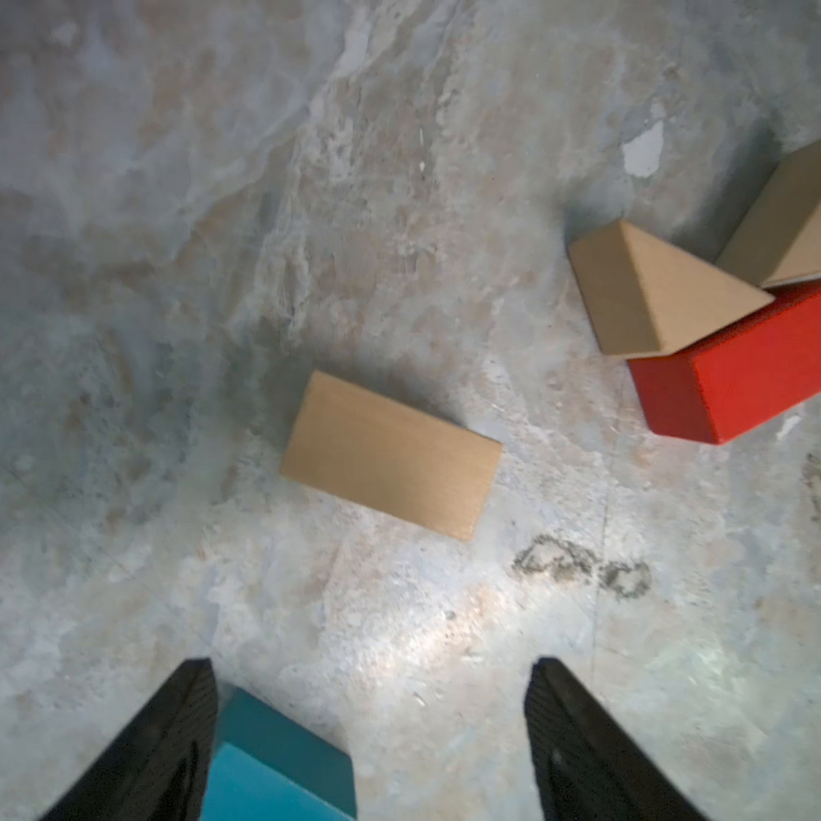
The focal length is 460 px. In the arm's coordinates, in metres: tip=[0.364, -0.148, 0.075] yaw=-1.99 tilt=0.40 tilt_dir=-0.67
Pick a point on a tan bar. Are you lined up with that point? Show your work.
Tan bar: pixel (390, 455)
Where the gripper would land: (347, 557)
Gap right in the picture ≈ 0.011 m
Gap up in the picture ≈ 0.038 m
Picture right, in the arm's axes = (cos(yaw), sin(yaw)) = (cos(-1.99), sin(-1.99)) = (-0.407, -0.913)
Picture up, in the arm's axes = (-sin(yaw), cos(yaw)) = (0.913, -0.407)
Move = gap right · picture right + gap up · picture up = 0.011 · (-0.407, -0.913) + 0.038 · (0.913, -0.407) = (0.030, -0.026) m
Goal = tip + move = (0.364, -0.148) + (0.030, -0.026) = (0.394, -0.174) m
Distance to move = √(0.030² + (-0.026)²) = 0.040 m
Lined up (within 0.02 m)? 0.040 ≥ 0.02, so no
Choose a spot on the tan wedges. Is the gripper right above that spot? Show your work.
Tan wedges: pixel (650, 299)
Where the gripper would land: (347, 557)
Gap right in the picture ≈ 0.089 m
Gap up in the picture ≈ 0.080 m
Picture right, in the arm's axes = (cos(yaw), sin(yaw)) = (cos(-1.99), sin(-1.99)) = (-0.407, -0.913)
Picture up, in the arm's axes = (-sin(yaw), cos(yaw)) = (0.913, -0.407)
Move = gap right · picture right + gap up · picture up = 0.089 · (-0.407, -0.913) + 0.080 · (0.913, -0.407) = (0.037, -0.114) m
Goal = tip + move = (0.364, -0.148) + (0.037, -0.114) = (0.401, -0.262) m
Distance to move = √(0.037² + (-0.114)²) = 0.120 m
Lined up (within 0.02 m)? 0.120 ≥ 0.02, so no
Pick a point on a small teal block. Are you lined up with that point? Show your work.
Small teal block: pixel (280, 760)
Where the gripper would land: (347, 557)
Gap right in the picture ≈ -0.022 m
Gap up in the picture ≈ -0.054 m
Picture right, in the arm's axes = (cos(yaw), sin(yaw)) = (cos(-1.99), sin(-1.99)) = (-0.407, -0.913)
Picture up, in the arm's axes = (-sin(yaw), cos(yaw)) = (0.913, -0.407)
Move = gap right · picture right + gap up · picture up = -0.022 · (-0.407, -0.913) + (-0.054) · (0.913, -0.407) = (-0.040, 0.042) m
Goal = tip + move = (0.364, -0.148) + (-0.040, 0.042) = (0.324, -0.106) m
Distance to move = √((-0.040)² + 0.042²) = 0.058 m
Lined up (within 0.02 m)? 0.058 ≥ 0.02, so no
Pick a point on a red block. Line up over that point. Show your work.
Red block: pixel (756, 362)
Where the gripper would land: (347, 557)
Gap right in the picture ≈ 0.126 m
Gap up in the picture ≈ 0.063 m
Picture right, in the arm's axes = (cos(yaw), sin(yaw)) = (cos(-1.99), sin(-1.99)) = (-0.407, -0.913)
Picture up, in the arm's axes = (-sin(yaw), cos(yaw)) = (0.913, -0.407)
Move = gap right · picture right + gap up · picture up = 0.126 · (-0.407, -0.913) + 0.063 · (0.913, -0.407) = (0.006, -0.141) m
Goal = tip + move = (0.364, -0.148) + (0.006, -0.141) = (0.370, -0.289) m
Distance to move = √(0.006² + (-0.141)²) = 0.141 m
Already lined up (within 0.02 m)? 0.141 ≥ 0.02, so no
